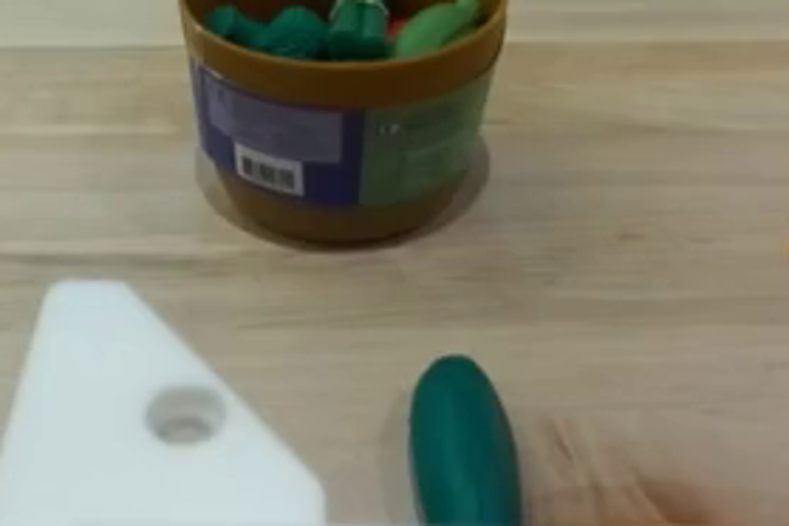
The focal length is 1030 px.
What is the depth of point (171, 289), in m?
0.430
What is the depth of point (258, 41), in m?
0.434
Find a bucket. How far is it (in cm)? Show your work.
Location: (337, 139)
Opposite edges: (193, 82), (487, 82)
Size in pixels = 487 - 193 = 294 px
Actual size ≈ 12.1 cm
Depth = focal length · actual size / size in pixels = 1030 · 12.1 / 294 = 42.4 cm
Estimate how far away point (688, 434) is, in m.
0.367
